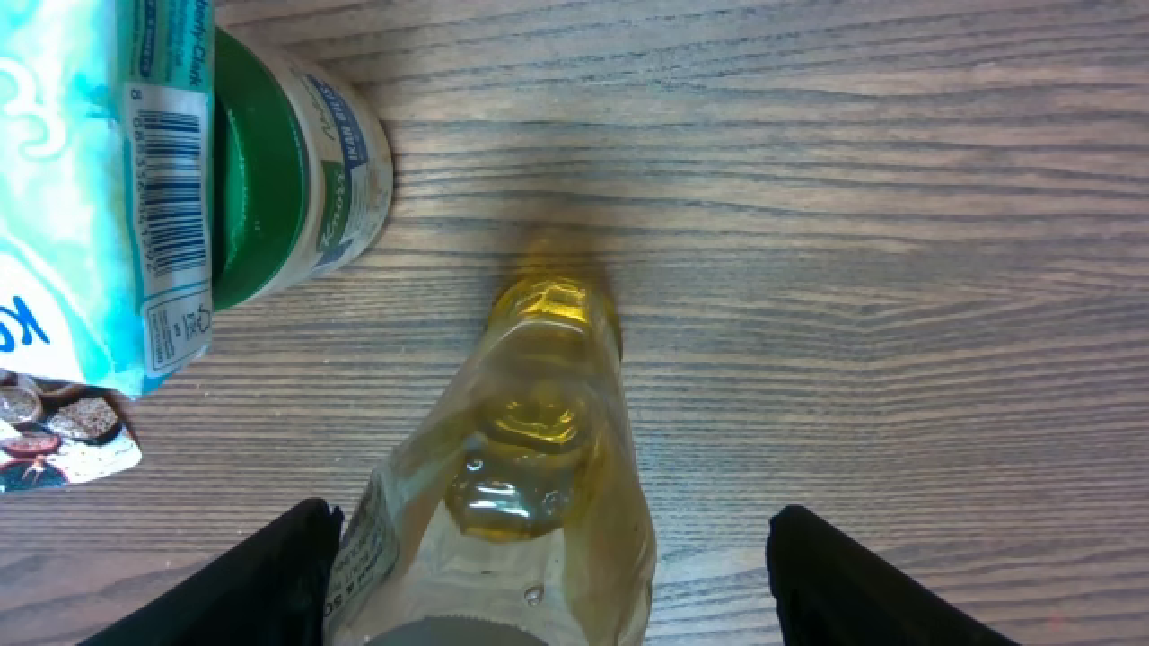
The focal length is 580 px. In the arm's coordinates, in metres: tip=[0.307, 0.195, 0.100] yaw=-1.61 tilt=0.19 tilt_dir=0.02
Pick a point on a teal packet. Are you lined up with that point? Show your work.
Teal packet: at (105, 60)
Going straight down, the gripper lands at: (574, 348)
Error right in the image ≈ -0.063 m
Error up in the image ≈ 0.072 m
Image right, in the arm's axes = (cos(yaw), sin(yaw)) = (cos(-1.61), sin(-1.61)) = (-0.039, -0.999)
Image up, in the arm's axes = (-sin(yaw), cos(yaw)) = (0.999, -0.039)
Move = error right · image right + error up · image up = -0.063 · (-0.039, -0.999) + 0.072 · (0.999, -0.039) = (0.074, 0.060) m
Target = tip + move = (0.307, 0.195) + (0.074, 0.060) = (0.381, 0.255) m
Distance to move = √(0.074² + 0.060²) = 0.095 m
Lined up (within 0.02 m)? 0.095 ≥ 0.02, so no
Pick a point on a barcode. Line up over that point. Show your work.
Barcode: at (169, 131)
Going straight down, the gripper lands at: (574, 348)
Error right in the image ≈ -0.065 m
Error up in the image ≈ 0.064 m
Image right, in the arm's axes = (cos(yaw), sin(yaw)) = (cos(-1.61), sin(-1.61)) = (-0.039, -0.999)
Image up, in the arm's axes = (-sin(yaw), cos(yaw)) = (0.999, -0.039)
Move = error right · image right + error up · image up = -0.065 · (-0.039, -0.999) + 0.064 · (0.999, -0.039) = (0.066, 0.062) m
Target = tip + move = (0.307, 0.195) + (0.066, 0.062) = (0.373, 0.257) m
Distance to move = √(0.066² + 0.062²) = 0.091 m
Lined up to begin with (within 0.02 m)? 0.091 ≥ 0.02, so no
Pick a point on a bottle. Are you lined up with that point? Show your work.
Bottle: at (496, 549)
Going straight down, the gripper lands at: (574, 348)
Error right in the image ≈ -0.008 m
Error up in the image ≈ 0.012 m, after correcting for the viewing angle (in raw pixels, the point is below the landing spot)
Image right, in the arm's axes = (cos(yaw), sin(yaw)) = (cos(-1.61), sin(-1.61)) = (-0.039, -0.999)
Image up, in the arm's axes = (-sin(yaw), cos(yaw)) = (0.999, -0.039)
Move = error right · image right + error up · image up = -0.008 · (-0.039, -0.999) + 0.012 · (0.999, -0.039) = (0.012, 0.008) m
Target = tip + move = (0.307, 0.195) + (0.012, 0.008) = (0.319, 0.203) m
Distance to move = √(0.012² + 0.008²) = 0.014 m
Lined up (within 0.02 m)? 0.014 < 0.02, so yes
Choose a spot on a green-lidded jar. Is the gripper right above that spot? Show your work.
Green-lidded jar: at (306, 171)
Going straight down, the gripper lands at: (574, 348)
Error right in the image ≈ -0.059 m
Error up in the image ≈ 0.058 m
Image right, in the arm's axes = (cos(yaw), sin(yaw)) = (cos(-1.61), sin(-1.61)) = (-0.039, -0.999)
Image up, in the arm's axes = (-sin(yaw), cos(yaw)) = (0.999, -0.039)
Move = error right · image right + error up · image up = -0.059 · (-0.039, -0.999) + 0.058 · (0.999, -0.039) = (0.060, 0.057) m
Target = tip + move = (0.307, 0.195) + (0.060, 0.057) = (0.367, 0.252) m
Distance to move = √(0.060² + 0.057²) = 0.083 m
Lined up (within 0.02 m)? 0.083 ≥ 0.02, so no
